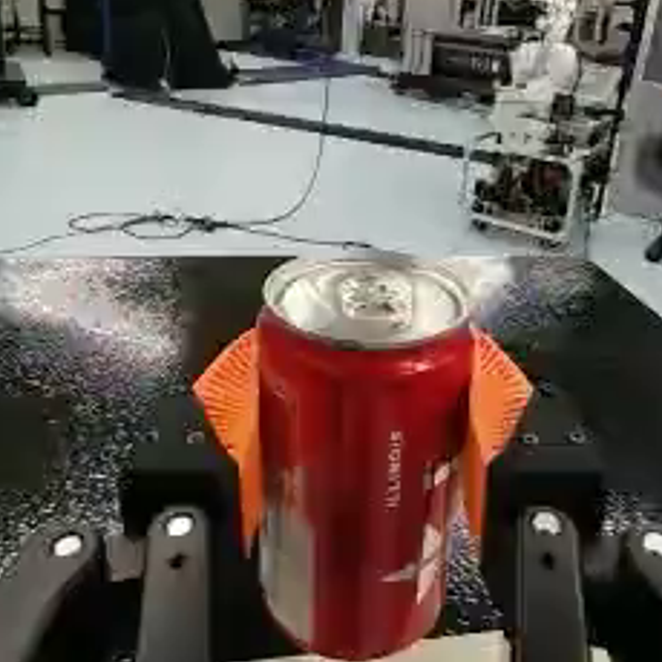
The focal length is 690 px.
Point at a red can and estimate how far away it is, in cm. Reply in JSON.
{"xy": [346, 487], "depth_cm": 17.0}
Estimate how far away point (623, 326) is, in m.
0.47
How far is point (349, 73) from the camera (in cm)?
732.5
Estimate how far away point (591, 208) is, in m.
3.25
